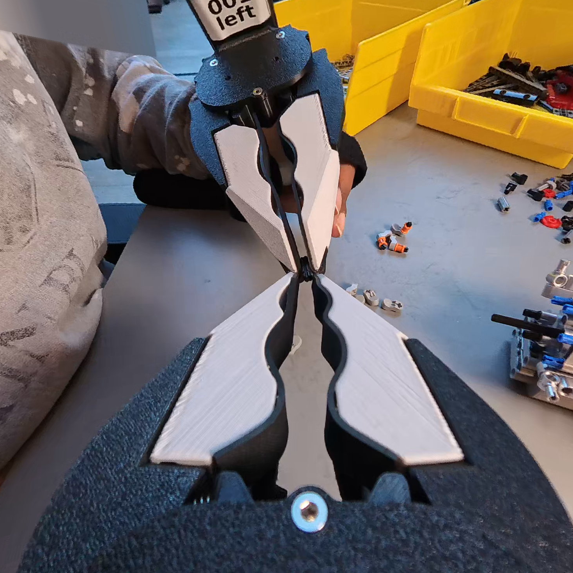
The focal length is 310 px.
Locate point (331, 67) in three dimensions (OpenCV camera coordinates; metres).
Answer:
(0.027, -0.122, 0.188)

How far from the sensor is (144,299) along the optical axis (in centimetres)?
27.3

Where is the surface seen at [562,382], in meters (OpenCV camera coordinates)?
(0.145, 0.051, 0.150)

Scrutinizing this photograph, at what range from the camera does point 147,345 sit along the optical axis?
0.24 metres

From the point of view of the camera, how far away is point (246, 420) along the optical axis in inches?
2.75

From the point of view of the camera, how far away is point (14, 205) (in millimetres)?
209

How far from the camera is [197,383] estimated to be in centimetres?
8.1

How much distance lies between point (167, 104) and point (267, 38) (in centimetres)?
14.8

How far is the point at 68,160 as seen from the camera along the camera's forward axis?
0.849ft

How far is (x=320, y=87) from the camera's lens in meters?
0.18

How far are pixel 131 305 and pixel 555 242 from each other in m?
0.37

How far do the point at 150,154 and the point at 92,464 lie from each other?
351 millimetres

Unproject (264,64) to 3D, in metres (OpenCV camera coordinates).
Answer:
(-0.011, -0.128, 0.197)

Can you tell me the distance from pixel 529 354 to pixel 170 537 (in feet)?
0.68

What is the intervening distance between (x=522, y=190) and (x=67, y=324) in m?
0.43

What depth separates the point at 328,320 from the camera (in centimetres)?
10.3

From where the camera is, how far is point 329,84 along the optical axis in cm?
18.3
